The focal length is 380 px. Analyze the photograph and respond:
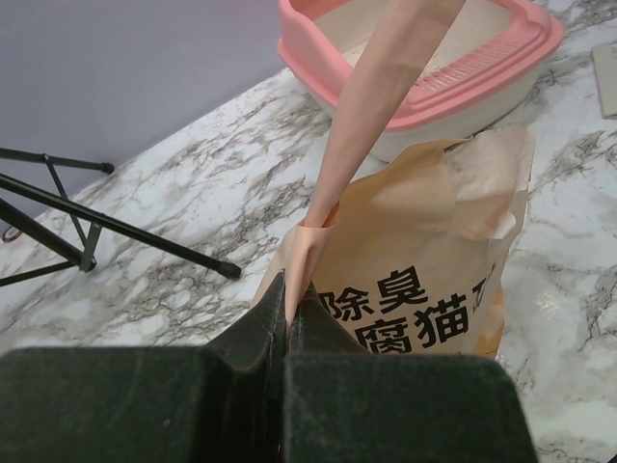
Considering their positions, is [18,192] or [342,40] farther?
[342,40]

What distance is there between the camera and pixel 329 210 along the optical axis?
0.107 m

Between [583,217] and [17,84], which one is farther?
[17,84]

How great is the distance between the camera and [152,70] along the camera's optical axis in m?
0.618

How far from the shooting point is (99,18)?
0.541 metres

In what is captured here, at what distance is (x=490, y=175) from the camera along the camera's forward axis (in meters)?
0.184

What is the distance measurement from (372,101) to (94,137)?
0.674 m

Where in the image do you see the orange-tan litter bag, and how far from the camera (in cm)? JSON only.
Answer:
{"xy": [424, 280], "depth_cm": 18.0}

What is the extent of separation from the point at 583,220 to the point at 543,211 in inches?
1.45

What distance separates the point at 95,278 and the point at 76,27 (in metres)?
0.359

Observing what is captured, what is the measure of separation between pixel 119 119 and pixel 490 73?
57.0 cm

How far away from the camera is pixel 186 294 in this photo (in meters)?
0.458

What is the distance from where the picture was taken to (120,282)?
500 mm

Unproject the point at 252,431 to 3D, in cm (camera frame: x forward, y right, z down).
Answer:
(5.9, -0.9, 3.1)

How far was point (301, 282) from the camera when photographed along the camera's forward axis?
10.9cm

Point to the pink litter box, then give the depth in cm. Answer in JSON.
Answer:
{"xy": [540, 39], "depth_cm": 41.4}

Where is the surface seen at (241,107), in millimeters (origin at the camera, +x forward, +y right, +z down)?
(677, -125, -231)

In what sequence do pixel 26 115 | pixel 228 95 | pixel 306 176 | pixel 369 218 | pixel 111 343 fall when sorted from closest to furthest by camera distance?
pixel 369 218
pixel 111 343
pixel 306 176
pixel 26 115
pixel 228 95

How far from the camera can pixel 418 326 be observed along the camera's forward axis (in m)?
0.191
